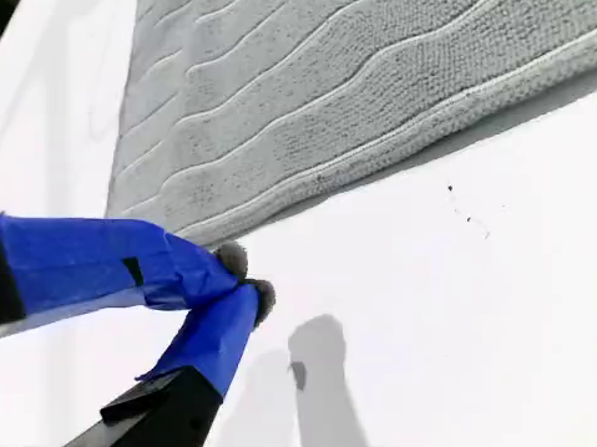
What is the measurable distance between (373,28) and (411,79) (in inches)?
1.07

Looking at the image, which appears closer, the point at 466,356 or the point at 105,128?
the point at 466,356

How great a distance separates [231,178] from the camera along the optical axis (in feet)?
0.651

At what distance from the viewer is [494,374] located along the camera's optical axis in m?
0.110

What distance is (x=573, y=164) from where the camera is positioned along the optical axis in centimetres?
11.1

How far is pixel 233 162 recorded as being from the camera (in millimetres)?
200

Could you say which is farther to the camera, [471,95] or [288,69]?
[288,69]

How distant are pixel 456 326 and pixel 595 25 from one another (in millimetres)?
65

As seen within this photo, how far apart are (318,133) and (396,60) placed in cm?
3.2

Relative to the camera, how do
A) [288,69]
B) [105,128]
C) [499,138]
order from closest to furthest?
[499,138] < [288,69] < [105,128]

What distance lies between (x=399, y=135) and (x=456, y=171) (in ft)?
0.061

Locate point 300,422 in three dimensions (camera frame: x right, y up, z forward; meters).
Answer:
(0.001, -0.050, 0.140)

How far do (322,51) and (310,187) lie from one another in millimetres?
46

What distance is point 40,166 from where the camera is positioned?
0.396 m

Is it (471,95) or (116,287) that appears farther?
(471,95)

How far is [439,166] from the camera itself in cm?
13.5

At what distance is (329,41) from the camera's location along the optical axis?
176 mm

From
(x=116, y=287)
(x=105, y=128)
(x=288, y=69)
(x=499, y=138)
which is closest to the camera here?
(x=116, y=287)

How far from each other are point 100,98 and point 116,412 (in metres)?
0.281

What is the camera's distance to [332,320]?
14.3 cm

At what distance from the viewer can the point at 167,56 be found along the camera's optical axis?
0.280 m

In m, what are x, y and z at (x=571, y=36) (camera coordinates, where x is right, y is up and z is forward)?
(0.054, 0.037, 0.113)

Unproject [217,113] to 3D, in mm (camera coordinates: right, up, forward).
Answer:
(-32, 43, 221)
